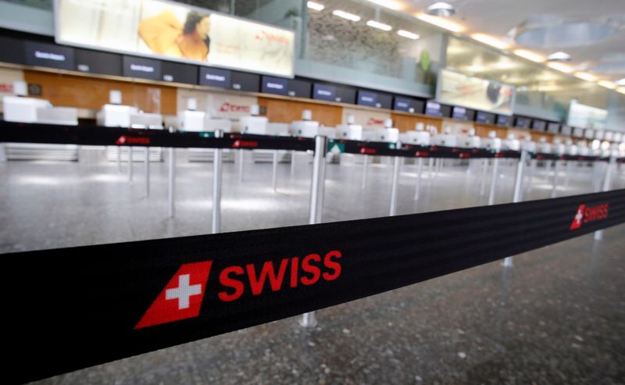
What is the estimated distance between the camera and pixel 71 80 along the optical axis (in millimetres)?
7281

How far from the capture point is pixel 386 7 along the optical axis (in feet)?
34.5

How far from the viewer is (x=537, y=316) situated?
1713mm

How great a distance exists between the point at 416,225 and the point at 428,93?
12272 millimetres

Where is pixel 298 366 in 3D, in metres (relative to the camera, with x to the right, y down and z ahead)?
(-0.05, 0.60, 1.24)

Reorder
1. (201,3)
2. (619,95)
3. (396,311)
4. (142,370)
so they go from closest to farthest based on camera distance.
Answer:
(142,370), (396,311), (201,3), (619,95)

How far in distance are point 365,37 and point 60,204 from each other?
9.50 metres

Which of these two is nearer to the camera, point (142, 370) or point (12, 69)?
point (142, 370)

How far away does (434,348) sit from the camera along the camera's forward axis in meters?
1.40

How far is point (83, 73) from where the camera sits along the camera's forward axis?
22.7 feet

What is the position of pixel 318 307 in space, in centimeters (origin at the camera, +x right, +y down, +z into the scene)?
(1, 28, 89)

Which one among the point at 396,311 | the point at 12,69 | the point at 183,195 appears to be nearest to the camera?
the point at 396,311

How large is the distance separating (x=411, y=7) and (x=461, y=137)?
14.6 ft

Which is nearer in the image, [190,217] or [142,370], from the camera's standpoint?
[142,370]

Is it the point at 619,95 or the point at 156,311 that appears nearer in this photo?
the point at 156,311

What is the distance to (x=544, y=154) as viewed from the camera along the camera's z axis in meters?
3.81

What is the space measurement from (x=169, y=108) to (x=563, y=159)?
304 inches

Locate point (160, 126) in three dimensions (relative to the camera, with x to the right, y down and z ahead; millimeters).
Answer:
(-2110, -922, 5000)

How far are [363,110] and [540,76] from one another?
1050 cm

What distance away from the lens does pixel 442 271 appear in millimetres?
1137

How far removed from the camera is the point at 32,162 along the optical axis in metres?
6.46

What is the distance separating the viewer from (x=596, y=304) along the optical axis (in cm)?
186

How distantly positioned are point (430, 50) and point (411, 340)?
12554mm
